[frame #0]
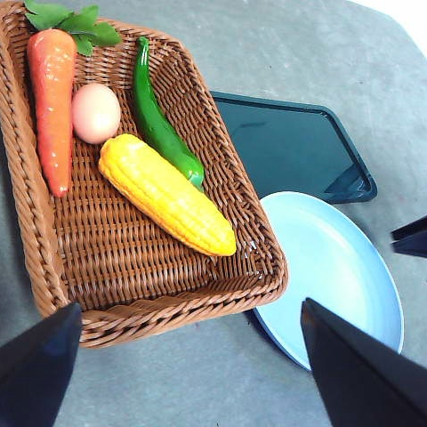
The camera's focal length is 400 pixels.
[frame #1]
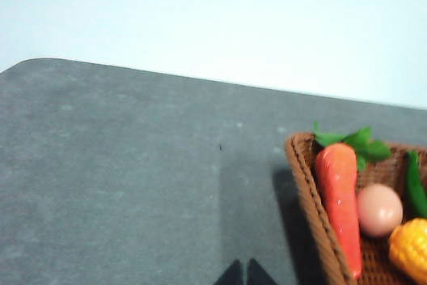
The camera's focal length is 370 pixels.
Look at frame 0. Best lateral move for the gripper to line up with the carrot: left.
